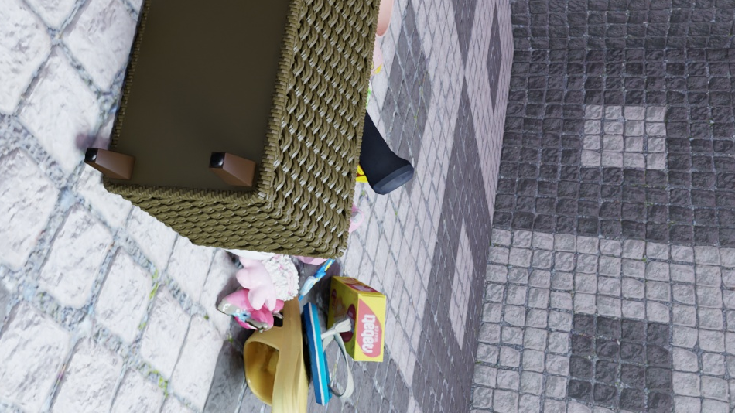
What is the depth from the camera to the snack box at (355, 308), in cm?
105.3
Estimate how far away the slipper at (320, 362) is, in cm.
95.1
